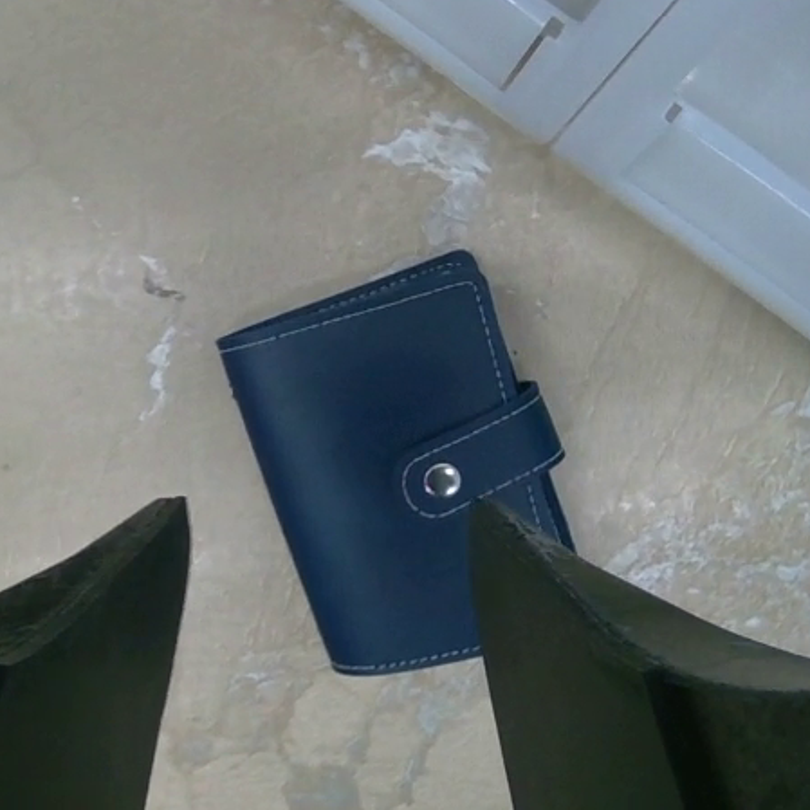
Relative to the end effector, the card holder located at (403, 432) falls on the right.
The camera sees the card holder located at (403, 432) at a depth of 21.2cm.
